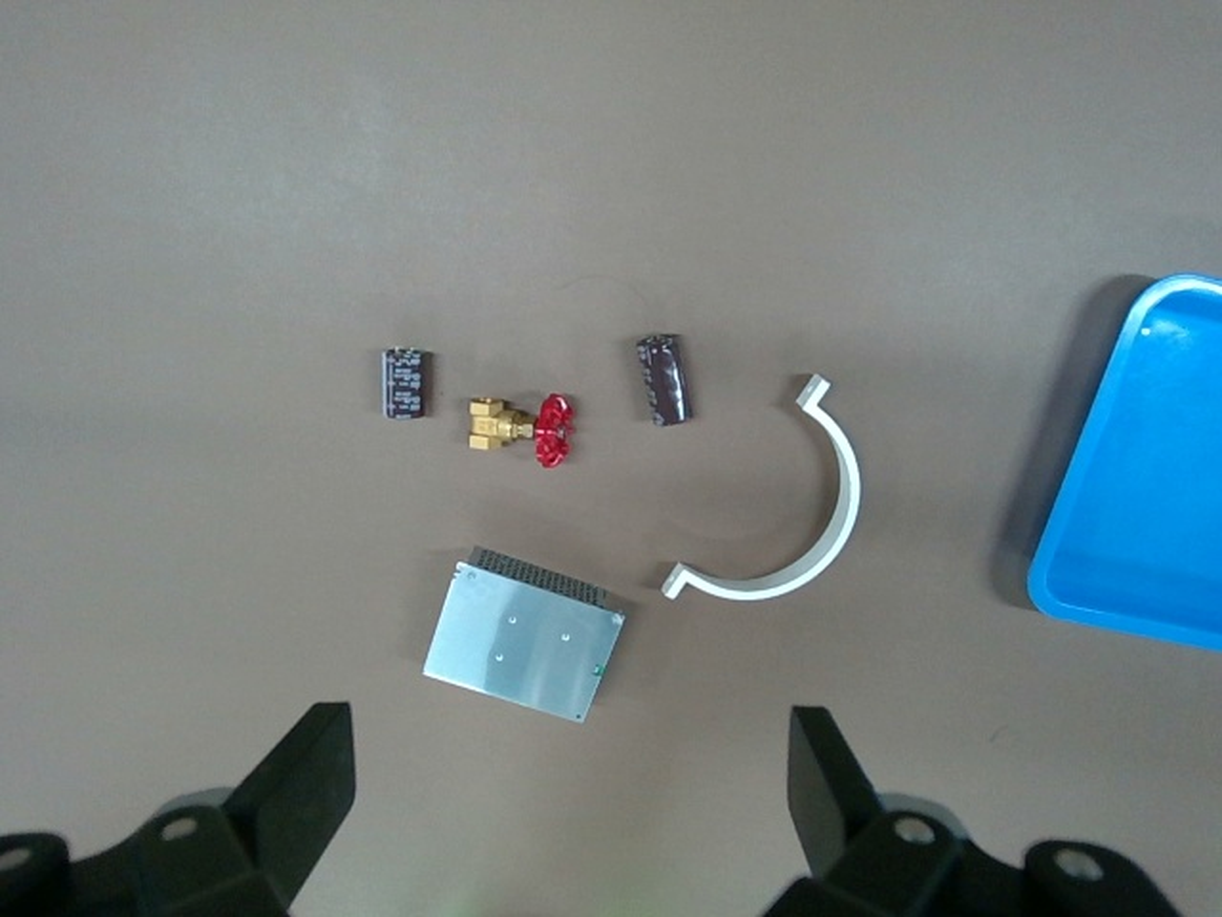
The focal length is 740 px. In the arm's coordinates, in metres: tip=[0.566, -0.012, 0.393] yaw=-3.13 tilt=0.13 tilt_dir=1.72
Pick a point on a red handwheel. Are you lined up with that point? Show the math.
Red handwheel: at (554, 428)
Where the gripper would land: (592, 433)
Error right in the picture ≈ -0.025 m
Error up in the picture ≈ 0.011 m
Picture right, in the arm's axes = (cos(yaw), sin(yaw)) = (cos(-3.13), sin(-3.13)) = (-1.000, -0.012)
Picture up, in the arm's axes = (-sin(yaw), cos(yaw)) = (0.012, -1.000)
Move = error right × picture right + error up × picture up = -0.025 × (-1.000, -0.012) + 0.011 × (0.012, -1.000) = (0.025, -0.011) m
New position = tip + move = (0.566, -0.012) + (0.025, -0.011) = (0.591, -0.023) m
Length of the move = √(0.025² + (-0.011)²) = 0.027 m
Lined up (within 0.02 m)? 0.027 ≥ 0.02, so no
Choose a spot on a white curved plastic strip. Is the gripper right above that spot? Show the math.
White curved plastic strip: at (766, 587)
Where the gripper would land: (592, 433)
Error right in the picture ≈ 0.129 m
Error up in the picture ≈ -0.118 m
Picture right, in the arm's axes = (cos(yaw), sin(yaw)) = (cos(-3.13), sin(-3.13)) = (-1.000, -0.012)
Picture up, in the arm's axes = (-sin(yaw), cos(yaw)) = (0.012, -1.000)
Move = error right × picture right + error up × picture up = 0.129 × (-1.000, -0.012) + (-0.118) × (0.012, -1.000) = (-0.130, 0.116) m
New position = tip + move = (0.566, -0.012) + (-0.130, 0.116) = (0.436, 0.104) m
Length of the move = √((-0.130)² + 0.116²) = 0.174 m
Lined up (within 0.02 m)? 0.174 ≥ 0.02, so no
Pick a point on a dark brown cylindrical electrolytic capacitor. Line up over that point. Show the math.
Dark brown cylindrical electrolytic capacitor: at (669, 392)
Where the gripper would land: (592, 433)
Error right in the picture ≈ 0.054 m
Error up in the picture ≈ 0.032 m
Picture right, in the arm's axes = (cos(yaw), sin(yaw)) = (cos(-3.13), sin(-3.13)) = (-1.000, -0.012)
Picture up, in the arm's axes = (-sin(yaw), cos(yaw)) = (0.012, -1.000)
Move = error right × picture right + error up × picture up = 0.054 × (-1.000, -0.012) + 0.032 × (0.012, -1.000) = (-0.054, -0.033) m
New position = tip + move = (0.566, -0.012) + (-0.054, -0.033) = (0.512, -0.045) m
Length of the move = √((-0.054)² + (-0.033)²) = 0.063 m
Lined up to begin with (within 0.02 m)? 0.063 ≥ 0.02, so no
